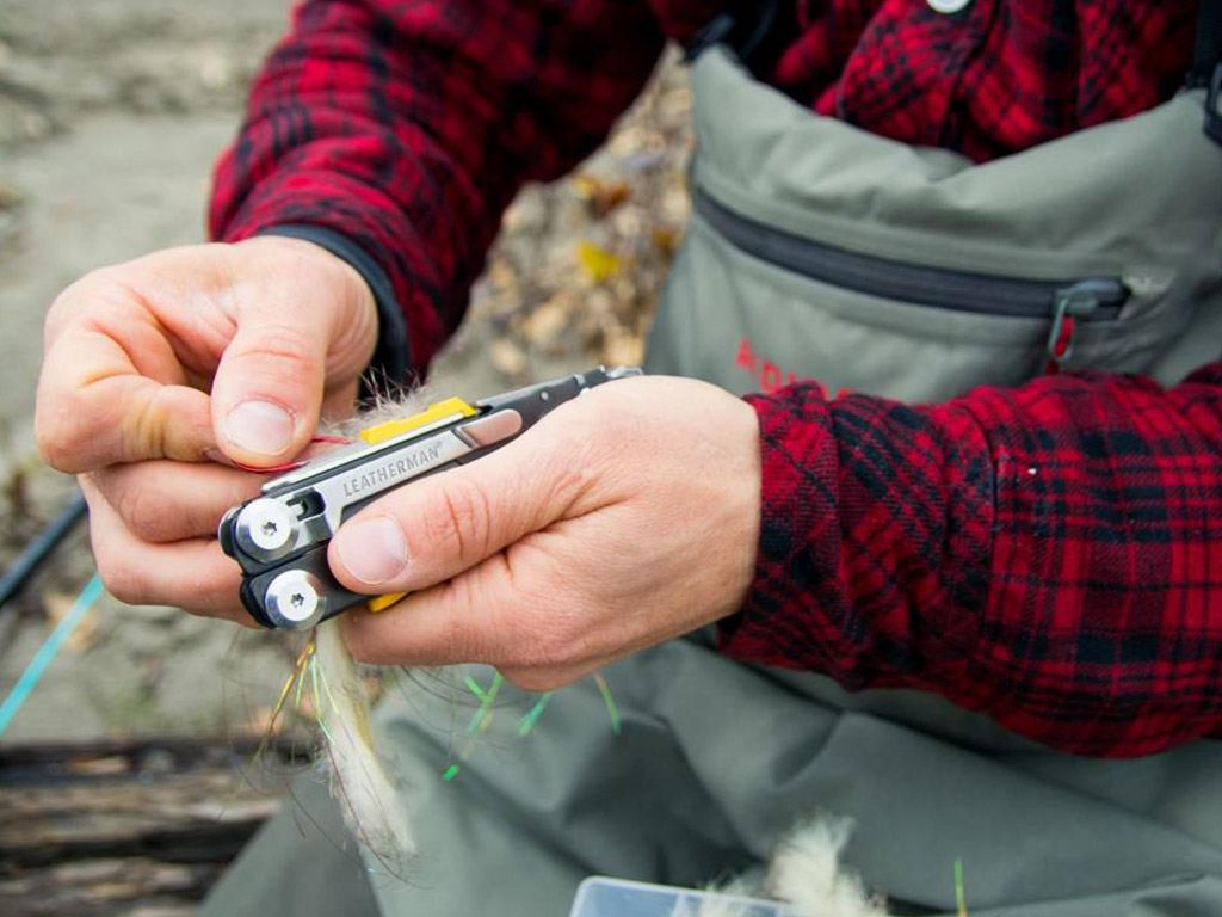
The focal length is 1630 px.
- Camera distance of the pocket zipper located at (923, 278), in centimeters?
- approx. 59.8 cm
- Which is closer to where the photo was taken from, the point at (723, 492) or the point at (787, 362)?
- the point at (723, 492)
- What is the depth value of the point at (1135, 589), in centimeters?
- approx. 53.2 cm
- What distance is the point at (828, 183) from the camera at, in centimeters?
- approx. 61.2 cm
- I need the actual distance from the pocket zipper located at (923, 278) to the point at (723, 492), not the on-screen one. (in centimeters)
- approx. 13.2 cm
